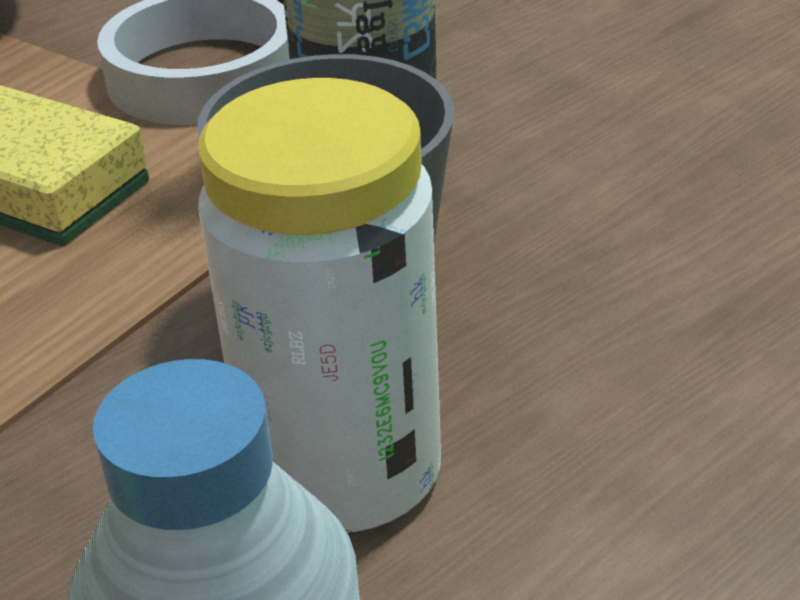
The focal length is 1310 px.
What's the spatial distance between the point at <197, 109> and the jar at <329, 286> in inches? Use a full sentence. Between the point at <197, 109> and the jar at <329, 286>, the distance is 10.8 in.
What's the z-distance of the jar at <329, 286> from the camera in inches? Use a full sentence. The photo places the jar at <329, 286> at a depth of 13.1 in.
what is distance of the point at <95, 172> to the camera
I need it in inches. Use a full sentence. The point at <95, 172> is at a depth of 20.5 in.
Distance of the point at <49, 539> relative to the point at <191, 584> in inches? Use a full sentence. The actual distance between the point at <191, 584> and the point at <49, 539> is close to 7.3 in.
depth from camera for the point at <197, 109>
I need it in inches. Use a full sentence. Measured from the camera, the point at <197, 109> is 23.0 in away.
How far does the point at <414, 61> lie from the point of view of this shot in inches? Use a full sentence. Measured from the camera, the point at <414, 61> is 20.3 in away.
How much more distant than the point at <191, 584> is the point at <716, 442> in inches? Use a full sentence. The depth of the point at <716, 442> exceeds that of the point at <191, 584> by 7.5 in.
